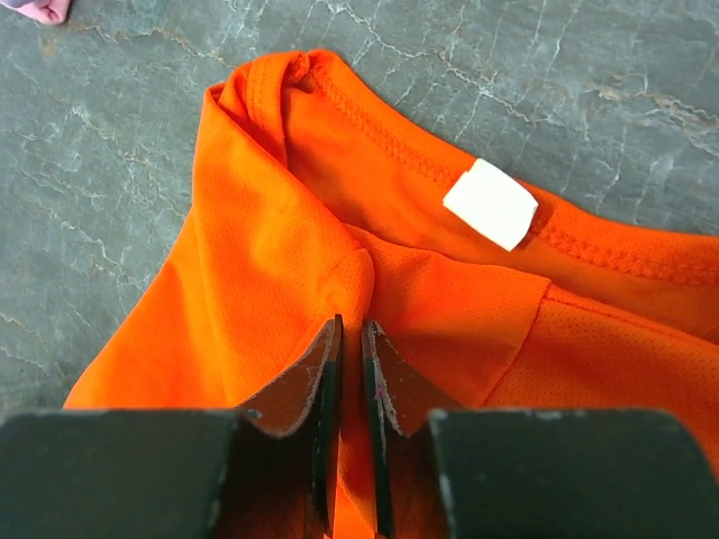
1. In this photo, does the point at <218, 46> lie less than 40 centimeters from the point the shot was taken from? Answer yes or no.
yes
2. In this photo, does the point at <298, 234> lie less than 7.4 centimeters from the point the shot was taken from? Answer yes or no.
no
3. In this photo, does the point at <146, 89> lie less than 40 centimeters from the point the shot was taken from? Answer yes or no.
yes
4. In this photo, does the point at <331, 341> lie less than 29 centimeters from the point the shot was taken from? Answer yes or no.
yes
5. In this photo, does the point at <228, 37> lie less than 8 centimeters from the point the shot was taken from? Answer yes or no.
no
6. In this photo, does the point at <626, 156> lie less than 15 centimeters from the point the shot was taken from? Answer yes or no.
yes
